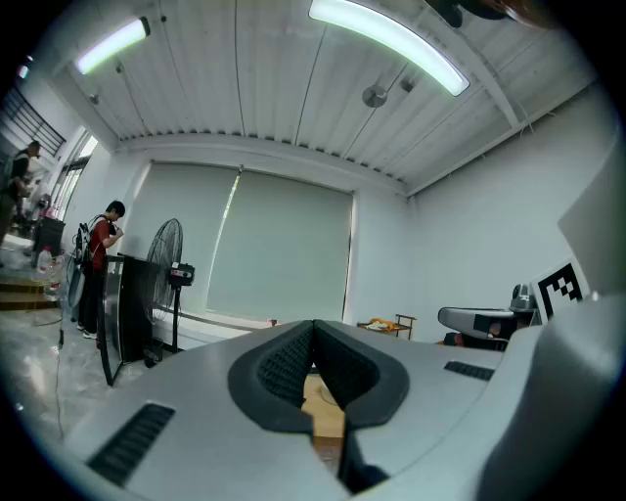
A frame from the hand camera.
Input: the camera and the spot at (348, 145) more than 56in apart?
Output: Yes.
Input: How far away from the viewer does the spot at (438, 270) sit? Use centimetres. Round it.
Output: 197
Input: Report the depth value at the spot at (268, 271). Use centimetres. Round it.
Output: 202
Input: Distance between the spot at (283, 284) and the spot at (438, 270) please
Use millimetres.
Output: 2465
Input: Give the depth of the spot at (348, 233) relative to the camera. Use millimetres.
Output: 2450
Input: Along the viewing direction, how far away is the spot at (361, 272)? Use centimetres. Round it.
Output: 215
